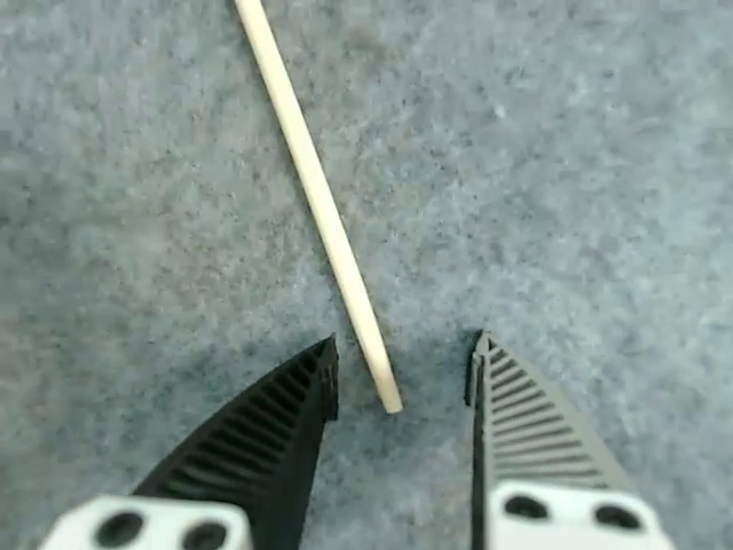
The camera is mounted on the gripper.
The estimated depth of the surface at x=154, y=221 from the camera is 125 millimetres.
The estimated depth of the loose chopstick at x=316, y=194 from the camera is 120 millimetres.
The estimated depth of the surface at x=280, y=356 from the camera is 124 millimetres.
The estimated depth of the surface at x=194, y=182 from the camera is 123 millimetres.
